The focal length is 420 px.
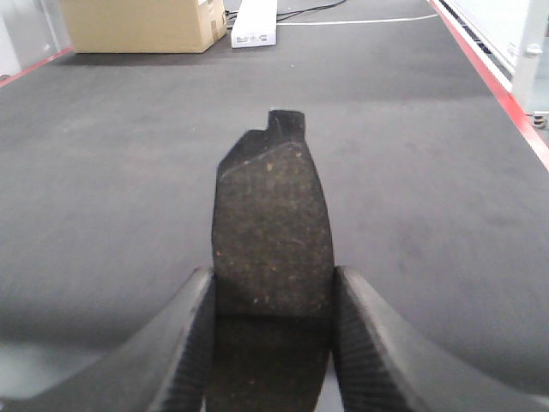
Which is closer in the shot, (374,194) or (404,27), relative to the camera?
(374,194)

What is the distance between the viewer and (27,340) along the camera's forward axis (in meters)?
0.459

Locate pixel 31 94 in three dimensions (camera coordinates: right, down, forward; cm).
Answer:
(-61.6, -24.7, 108.2)

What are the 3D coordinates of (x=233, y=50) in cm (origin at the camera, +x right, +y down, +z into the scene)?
(-12.1, -42.5, 127.0)

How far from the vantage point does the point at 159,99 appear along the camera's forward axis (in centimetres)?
97.7

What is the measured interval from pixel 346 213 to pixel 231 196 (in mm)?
460

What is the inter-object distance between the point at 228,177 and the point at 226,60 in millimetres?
1142

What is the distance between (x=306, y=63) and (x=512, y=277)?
31.94 inches

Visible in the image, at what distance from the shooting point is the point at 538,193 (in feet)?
1.860

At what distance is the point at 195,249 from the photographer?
1.739 feet

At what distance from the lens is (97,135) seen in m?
0.843

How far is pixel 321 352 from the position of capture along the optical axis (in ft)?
0.395

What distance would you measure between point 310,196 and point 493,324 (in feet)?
1.226

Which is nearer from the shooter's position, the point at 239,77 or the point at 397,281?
the point at 397,281

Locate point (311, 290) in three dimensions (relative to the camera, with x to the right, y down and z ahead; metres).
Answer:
(0.011, 0.028, 0.119)

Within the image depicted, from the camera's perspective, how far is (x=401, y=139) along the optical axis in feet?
2.392

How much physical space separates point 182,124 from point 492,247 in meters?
0.604

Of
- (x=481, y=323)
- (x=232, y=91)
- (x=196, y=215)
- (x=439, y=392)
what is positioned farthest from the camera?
(x=232, y=91)

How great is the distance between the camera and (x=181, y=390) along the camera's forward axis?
3.16 inches

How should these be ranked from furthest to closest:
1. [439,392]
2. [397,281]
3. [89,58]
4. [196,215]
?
[89,58] > [196,215] > [397,281] > [439,392]

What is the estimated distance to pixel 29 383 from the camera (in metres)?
0.416

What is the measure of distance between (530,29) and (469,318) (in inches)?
25.64

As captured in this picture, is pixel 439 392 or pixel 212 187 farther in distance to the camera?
pixel 212 187
